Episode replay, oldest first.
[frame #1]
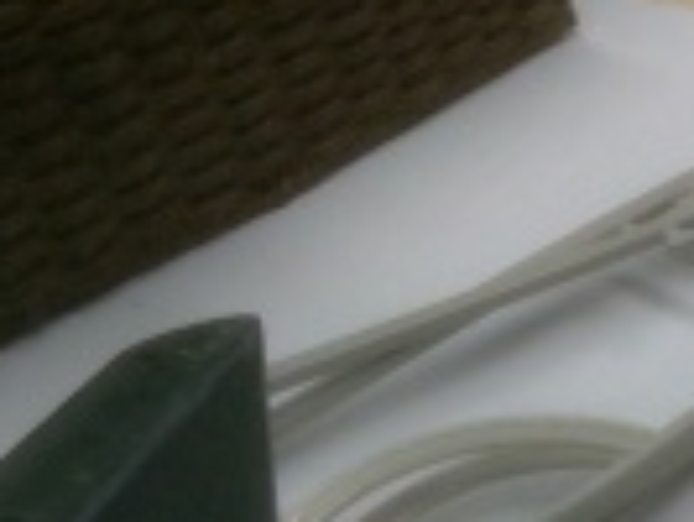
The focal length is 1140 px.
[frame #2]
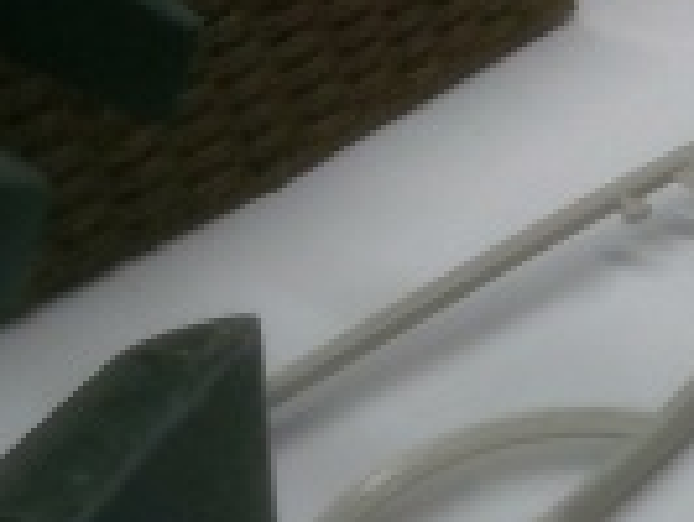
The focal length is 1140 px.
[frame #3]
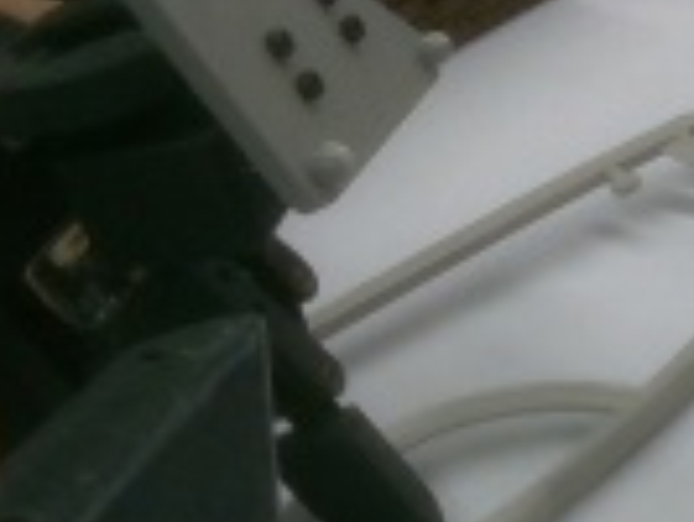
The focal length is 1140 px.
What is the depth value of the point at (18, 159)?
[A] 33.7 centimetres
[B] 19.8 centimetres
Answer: [B] 19.8 centimetres
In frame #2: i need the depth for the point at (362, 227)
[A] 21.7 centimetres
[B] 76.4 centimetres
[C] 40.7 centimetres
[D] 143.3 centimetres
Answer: [C] 40.7 centimetres
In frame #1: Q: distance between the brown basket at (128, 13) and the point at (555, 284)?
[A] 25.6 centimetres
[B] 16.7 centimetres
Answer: [B] 16.7 centimetres
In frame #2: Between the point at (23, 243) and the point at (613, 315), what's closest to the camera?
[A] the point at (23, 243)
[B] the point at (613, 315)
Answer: [A] the point at (23, 243)
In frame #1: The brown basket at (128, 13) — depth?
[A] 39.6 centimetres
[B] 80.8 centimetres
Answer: [A] 39.6 centimetres
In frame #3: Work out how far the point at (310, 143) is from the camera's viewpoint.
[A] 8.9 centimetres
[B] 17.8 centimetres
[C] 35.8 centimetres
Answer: [B] 17.8 centimetres
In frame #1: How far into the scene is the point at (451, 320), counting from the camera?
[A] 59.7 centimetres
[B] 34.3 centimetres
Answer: [B] 34.3 centimetres
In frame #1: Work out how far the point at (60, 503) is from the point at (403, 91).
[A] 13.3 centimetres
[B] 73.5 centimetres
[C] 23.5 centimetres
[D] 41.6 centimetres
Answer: [D] 41.6 centimetres
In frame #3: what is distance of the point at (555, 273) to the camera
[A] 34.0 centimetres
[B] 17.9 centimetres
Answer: [A] 34.0 centimetres
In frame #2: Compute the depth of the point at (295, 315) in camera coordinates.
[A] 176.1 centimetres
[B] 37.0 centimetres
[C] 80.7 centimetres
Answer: [B] 37.0 centimetres
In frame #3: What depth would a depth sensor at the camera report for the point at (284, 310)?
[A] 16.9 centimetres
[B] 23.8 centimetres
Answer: [B] 23.8 centimetres
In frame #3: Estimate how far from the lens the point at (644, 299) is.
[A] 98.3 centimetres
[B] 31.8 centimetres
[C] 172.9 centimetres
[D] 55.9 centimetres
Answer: [B] 31.8 centimetres
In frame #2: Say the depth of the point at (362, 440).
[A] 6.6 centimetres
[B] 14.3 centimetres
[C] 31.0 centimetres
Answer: [C] 31.0 centimetres
